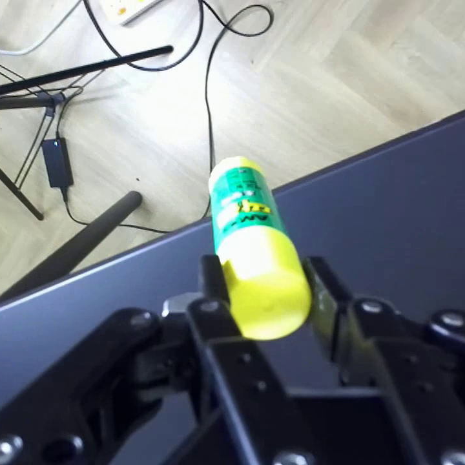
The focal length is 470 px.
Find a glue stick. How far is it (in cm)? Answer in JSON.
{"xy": [270, 296], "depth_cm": 15.6}
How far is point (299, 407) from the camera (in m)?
0.088
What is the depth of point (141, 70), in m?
1.064
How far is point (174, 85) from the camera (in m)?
1.061
